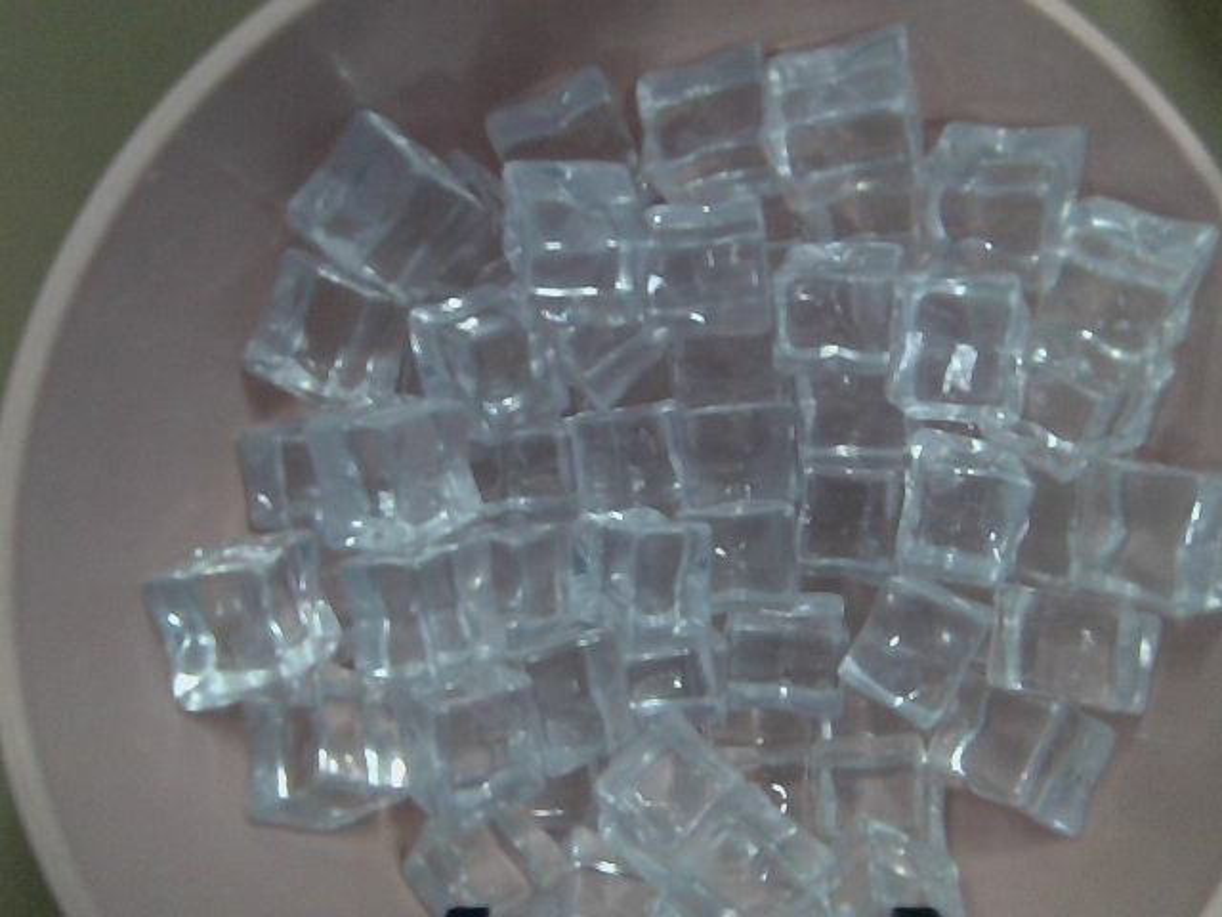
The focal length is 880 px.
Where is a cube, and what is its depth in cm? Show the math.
Pixel: (243, 619)
Opposite edges: (222, 547), (267, 691)
Apparent span = √((267 - 222)² + (691 - 547)²) = 151 px
Physical span ≈ 2.8 cm
Depth = focal length × physical span / apparent span = 880 × 2.8 / 151 = 16.3 cm
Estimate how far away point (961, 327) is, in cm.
16.6
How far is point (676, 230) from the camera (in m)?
0.17
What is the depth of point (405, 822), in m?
0.17
